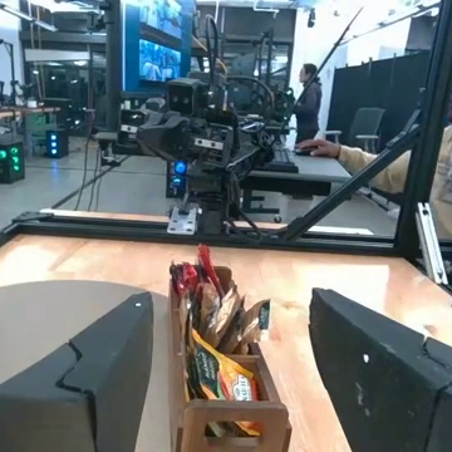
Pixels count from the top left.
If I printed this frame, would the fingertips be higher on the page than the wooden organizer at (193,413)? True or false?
true

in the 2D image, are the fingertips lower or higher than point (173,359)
higher

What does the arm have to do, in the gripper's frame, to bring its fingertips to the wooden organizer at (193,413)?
left by 8 millimeters, down by 141 millimeters, forward by 105 millimeters

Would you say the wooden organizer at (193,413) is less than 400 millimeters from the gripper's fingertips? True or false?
true

